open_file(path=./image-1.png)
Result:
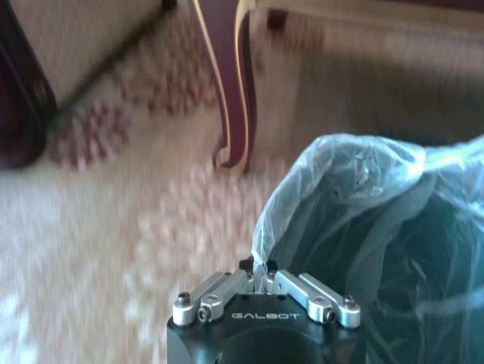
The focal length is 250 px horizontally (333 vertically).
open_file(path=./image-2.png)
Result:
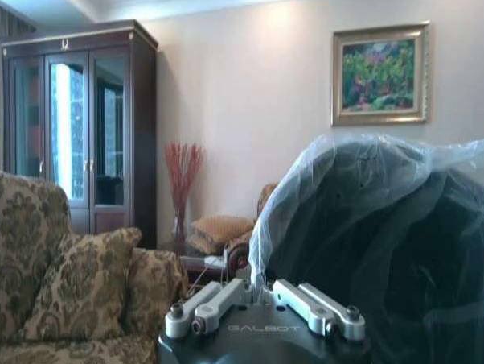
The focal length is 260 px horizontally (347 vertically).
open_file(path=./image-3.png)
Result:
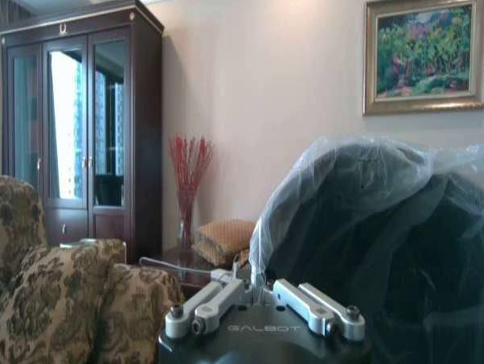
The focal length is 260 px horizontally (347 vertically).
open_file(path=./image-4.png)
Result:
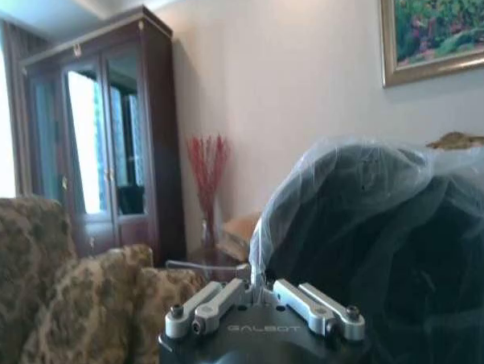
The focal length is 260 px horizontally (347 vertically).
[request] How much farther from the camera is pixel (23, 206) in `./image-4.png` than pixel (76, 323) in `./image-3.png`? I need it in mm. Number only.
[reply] 239
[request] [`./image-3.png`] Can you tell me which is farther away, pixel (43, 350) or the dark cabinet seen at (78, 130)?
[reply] dark cabinet seen at (78, 130)
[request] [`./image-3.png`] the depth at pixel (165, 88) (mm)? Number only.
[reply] 2626
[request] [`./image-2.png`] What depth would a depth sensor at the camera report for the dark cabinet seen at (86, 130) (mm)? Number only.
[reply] 2586
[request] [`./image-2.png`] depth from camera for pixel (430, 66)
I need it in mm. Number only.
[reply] 2375
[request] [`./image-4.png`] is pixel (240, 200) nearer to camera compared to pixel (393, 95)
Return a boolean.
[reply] False
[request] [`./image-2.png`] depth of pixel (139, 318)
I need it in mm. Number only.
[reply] 1193
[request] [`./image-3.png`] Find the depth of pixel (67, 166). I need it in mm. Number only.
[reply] 2426
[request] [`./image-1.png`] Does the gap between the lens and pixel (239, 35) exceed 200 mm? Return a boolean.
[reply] True
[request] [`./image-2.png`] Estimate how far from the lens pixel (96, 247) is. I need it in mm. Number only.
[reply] 1254
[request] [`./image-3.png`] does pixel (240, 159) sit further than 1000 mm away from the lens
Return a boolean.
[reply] True
